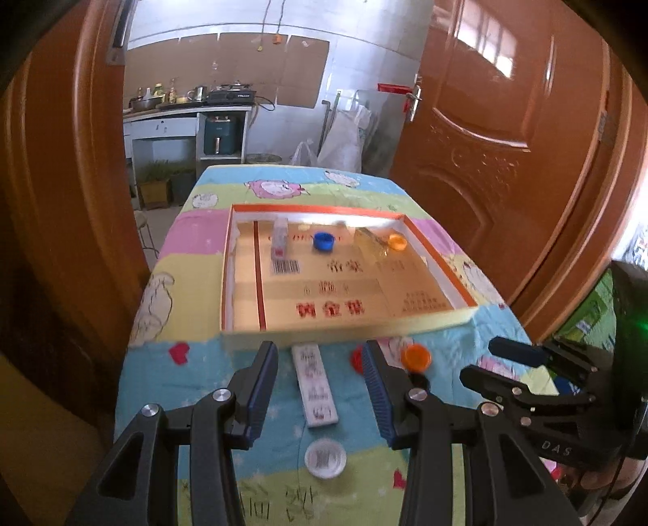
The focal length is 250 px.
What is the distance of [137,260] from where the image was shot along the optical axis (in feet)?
0.738

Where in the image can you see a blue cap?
(323, 242)

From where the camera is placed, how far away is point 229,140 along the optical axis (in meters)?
1.416

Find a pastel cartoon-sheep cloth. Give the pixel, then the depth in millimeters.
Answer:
(267,190), 476 millimeters

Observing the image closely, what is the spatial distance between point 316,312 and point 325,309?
0.011 metres

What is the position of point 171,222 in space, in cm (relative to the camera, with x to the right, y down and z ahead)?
(-100.6, -40.8, 142.0)

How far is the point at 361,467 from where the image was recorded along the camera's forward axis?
0.155 metres

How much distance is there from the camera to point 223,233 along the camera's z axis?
33.5 centimetres

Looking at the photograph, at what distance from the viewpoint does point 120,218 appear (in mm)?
179

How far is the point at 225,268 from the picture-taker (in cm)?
25.2

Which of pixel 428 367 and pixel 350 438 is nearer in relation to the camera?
pixel 350 438

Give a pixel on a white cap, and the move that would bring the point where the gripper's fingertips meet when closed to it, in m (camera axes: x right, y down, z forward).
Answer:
[325, 458], offset (0.003, 0.099, 0.024)

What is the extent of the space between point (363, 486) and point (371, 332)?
5.73 inches

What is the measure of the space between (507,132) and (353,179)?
50.7 centimetres

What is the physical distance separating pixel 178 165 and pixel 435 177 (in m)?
1.754

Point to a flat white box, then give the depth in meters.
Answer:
[315, 384], 0.194 meters

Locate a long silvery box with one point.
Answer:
[280, 239]

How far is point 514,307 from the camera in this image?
57.7 cm

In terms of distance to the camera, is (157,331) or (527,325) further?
(527,325)

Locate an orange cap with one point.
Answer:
[397,242]

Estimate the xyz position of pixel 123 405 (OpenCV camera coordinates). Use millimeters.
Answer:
(-168, 104, 141)

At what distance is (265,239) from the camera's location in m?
0.341
